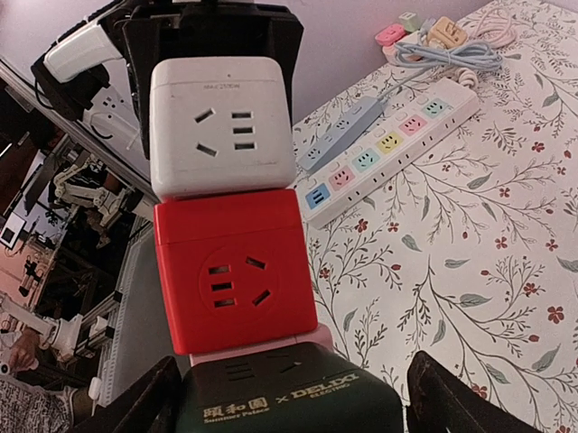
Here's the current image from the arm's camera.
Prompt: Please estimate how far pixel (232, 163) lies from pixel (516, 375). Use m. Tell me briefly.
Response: Pixel (232, 163) and pixel (516, 375) sit about 0.272 m from each other.

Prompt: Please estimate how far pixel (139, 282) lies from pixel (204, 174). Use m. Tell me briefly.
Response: Pixel (139, 282) and pixel (204, 174) sit about 0.735 m from each other.

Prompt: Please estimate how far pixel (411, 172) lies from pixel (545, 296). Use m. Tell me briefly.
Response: Pixel (411, 172) and pixel (545, 296) sit about 0.233 m from each other.

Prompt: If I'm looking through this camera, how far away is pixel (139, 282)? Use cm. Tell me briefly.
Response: The estimated depth of pixel (139, 282) from the camera is 71.9 cm.

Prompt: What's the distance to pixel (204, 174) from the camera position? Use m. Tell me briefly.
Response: The camera sees pixel (204, 174) at a depth of 0.105 m.

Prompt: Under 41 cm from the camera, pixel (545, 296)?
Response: Yes.

